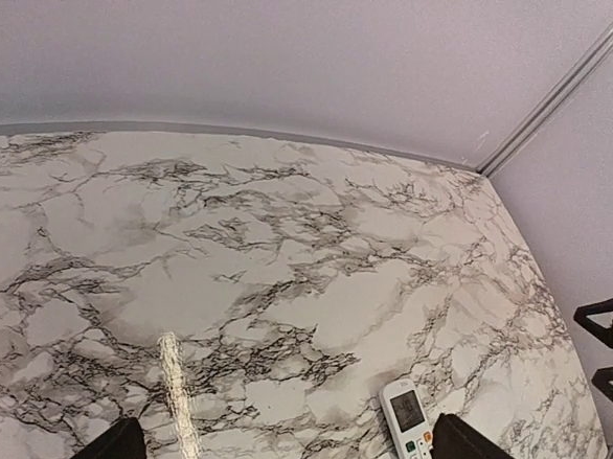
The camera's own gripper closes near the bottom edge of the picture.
[request] To center the gripper on the white remote control seen at (402, 408), go left or right?
[reply] right
[request] How far forward along the gripper's pointing direction does the white remote control seen at (402, 408) sit relative to the gripper's fingertips?
[reply] 16.4 centimetres
